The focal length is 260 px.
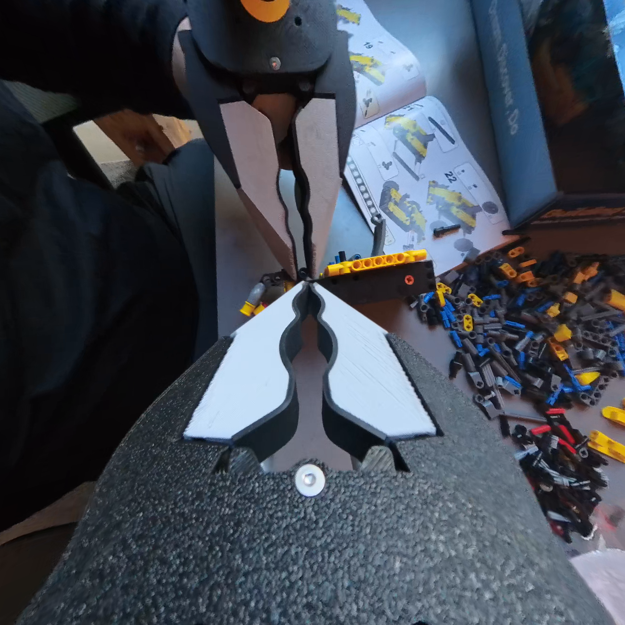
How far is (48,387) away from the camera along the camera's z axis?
193 mm

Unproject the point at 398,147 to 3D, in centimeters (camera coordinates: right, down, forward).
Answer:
(8.7, -16.7, 26.6)

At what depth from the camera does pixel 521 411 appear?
23.4 centimetres

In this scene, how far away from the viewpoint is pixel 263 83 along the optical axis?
14.3 cm

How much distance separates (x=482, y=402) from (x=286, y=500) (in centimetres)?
24.4

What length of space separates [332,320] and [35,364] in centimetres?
22.9

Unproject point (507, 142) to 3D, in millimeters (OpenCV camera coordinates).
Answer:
(191, -167, 257)

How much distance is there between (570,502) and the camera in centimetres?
21.1

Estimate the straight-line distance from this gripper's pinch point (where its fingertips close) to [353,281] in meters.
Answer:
0.05

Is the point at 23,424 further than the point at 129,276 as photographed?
No

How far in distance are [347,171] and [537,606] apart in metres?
0.29

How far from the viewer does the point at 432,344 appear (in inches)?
9.65

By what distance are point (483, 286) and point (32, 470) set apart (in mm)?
424

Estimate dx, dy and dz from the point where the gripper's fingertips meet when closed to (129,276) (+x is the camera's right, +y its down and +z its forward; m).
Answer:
(-0.179, -0.022, 0.105)

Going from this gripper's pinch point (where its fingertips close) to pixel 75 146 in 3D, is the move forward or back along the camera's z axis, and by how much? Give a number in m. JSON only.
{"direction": "forward", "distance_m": 0.225}

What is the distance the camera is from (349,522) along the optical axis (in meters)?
0.05

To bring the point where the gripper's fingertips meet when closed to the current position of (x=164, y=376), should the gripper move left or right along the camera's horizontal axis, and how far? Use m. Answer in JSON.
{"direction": "left", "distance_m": 0.169}

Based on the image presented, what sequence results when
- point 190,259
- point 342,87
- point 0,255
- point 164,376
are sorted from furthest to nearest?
point 190,259, point 164,376, point 0,255, point 342,87

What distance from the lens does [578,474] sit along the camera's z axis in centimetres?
21.8

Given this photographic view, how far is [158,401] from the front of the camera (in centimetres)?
7.2

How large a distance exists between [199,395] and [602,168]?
0.40 metres

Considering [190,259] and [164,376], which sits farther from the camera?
[190,259]

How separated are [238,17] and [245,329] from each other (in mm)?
153

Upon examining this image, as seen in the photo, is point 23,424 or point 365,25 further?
point 365,25

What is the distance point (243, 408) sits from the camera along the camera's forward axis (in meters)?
0.07

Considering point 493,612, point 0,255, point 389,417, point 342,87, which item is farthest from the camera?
point 0,255

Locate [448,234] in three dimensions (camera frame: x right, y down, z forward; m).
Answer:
(0.132, -0.076, 0.255)
